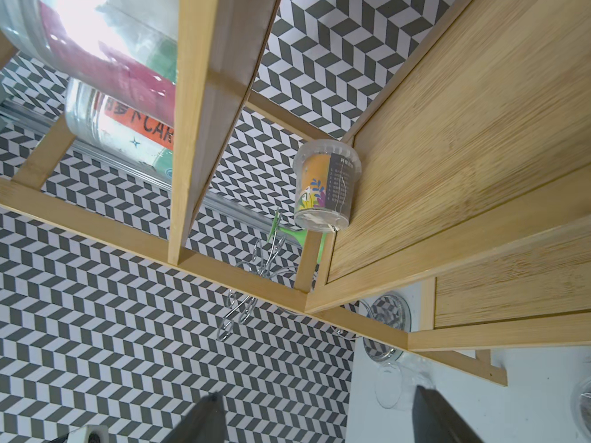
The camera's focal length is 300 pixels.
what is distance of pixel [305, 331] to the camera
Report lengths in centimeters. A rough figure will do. 81 centimeters
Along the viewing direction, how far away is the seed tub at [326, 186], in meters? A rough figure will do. 0.27 meters
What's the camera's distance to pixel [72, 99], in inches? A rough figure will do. 8 inches
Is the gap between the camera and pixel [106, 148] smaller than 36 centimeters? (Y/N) Y
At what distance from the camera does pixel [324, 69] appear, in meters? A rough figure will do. 0.46 meters
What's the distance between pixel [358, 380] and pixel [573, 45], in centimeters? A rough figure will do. 61 centimeters
